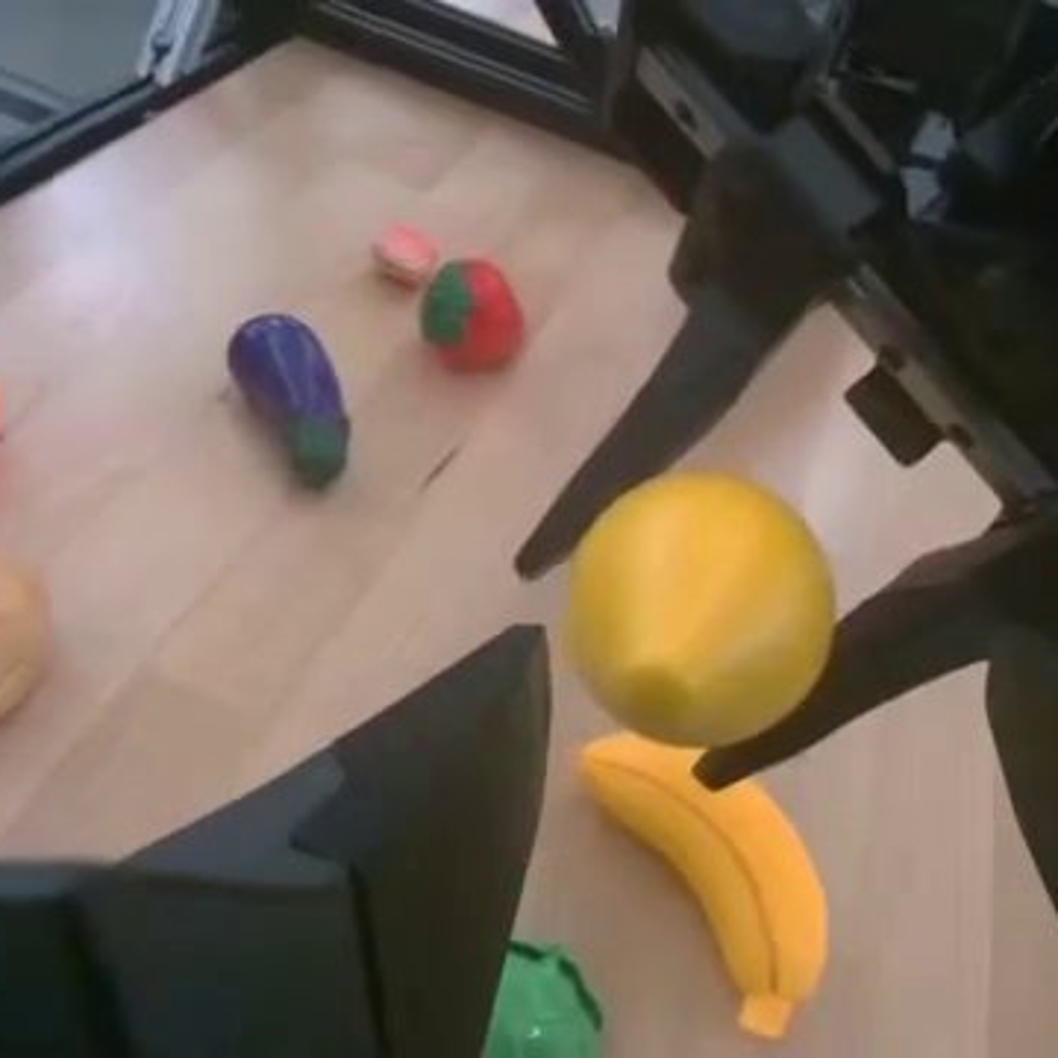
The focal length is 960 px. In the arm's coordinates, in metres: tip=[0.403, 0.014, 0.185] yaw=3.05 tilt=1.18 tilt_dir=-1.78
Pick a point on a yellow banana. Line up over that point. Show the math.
Yellow banana: at (724, 862)
Spot straight below the gripper: below the picture
Offset right in the picture ≈ 0.055 m
Offset up in the picture ≈ 0.063 m
Picture right, in the arm's axes = (cos(yaw), sin(yaw)) = (cos(3.05), sin(3.05)) = (-0.996, 0.091)
Picture up, in the arm's axes = (-sin(yaw), cos(yaw)) = (-0.091, -0.996)
Move = offset right × picture right + offset up × picture up = 0.055 × (-0.996, 0.091) + 0.063 × (-0.091, -0.996) = (-0.061, -0.058) m
Goal = tip + move = (0.403, 0.014) + (-0.061, -0.058) = (0.342, -0.044) m
Distance to move = √((-0.061)² + (-0.058)²) = 0.084 m
Lined up before the move (within 0.02 m)? 0.084 ≥ 0.02, so no
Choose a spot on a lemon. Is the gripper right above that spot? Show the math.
Lemon: at (700, 612)
Spot straight below the gripper: below the picture
Offset right in the picture ≈ 0.000 m
Offset up in the picture ≈ 0.023 m
Picture right, in the arm's axes = (cos(yaw), sin(yaw)) = (cos(3.05), sin(3.05)) = (-0.996, 0.091)
Picture up, in the arm's axes = (-sin(yaw), cos(yaw)) = (-0.091, -0.996)
Move = offset right × picture right + offset up × picture up = 0.000 × (-0.996, 0.091) + 0.023 × (-0.091, -0.996) = (-0.002, -0.023) m
Goal = tip + move = (0.403, 0.014) + (-0.002, -0.023) = (0.401, -0.009) m
Distance to move = √((-0.002)² + (-0.023)²) = 0.023 m
Lined up (within 0.02 m)? 0.023 ≥ 0.02, so no
